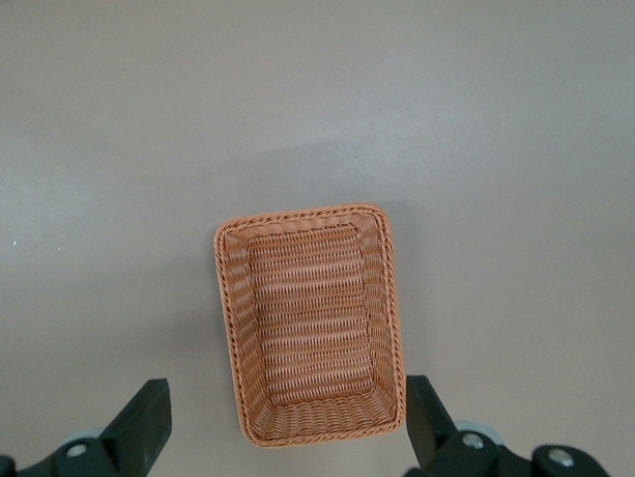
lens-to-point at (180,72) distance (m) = 0.576
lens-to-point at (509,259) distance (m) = 0.608
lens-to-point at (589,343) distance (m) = 0.623
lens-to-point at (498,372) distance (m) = 0.629
